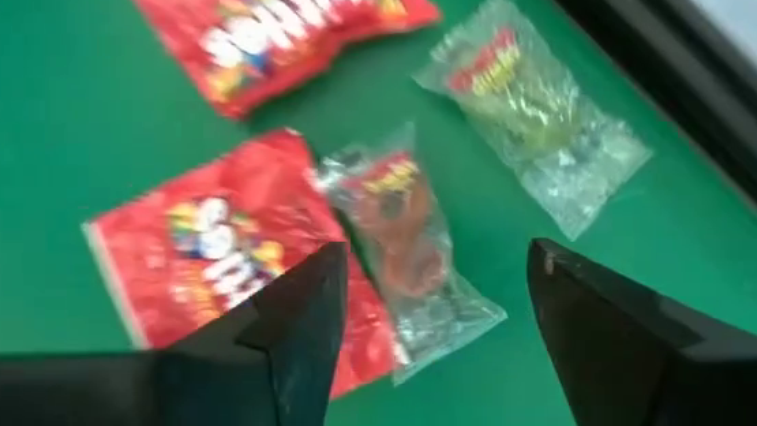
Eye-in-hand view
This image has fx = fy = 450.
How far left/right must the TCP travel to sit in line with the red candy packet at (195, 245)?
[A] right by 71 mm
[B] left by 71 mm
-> [B]
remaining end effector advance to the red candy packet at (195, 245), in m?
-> 0.025 m
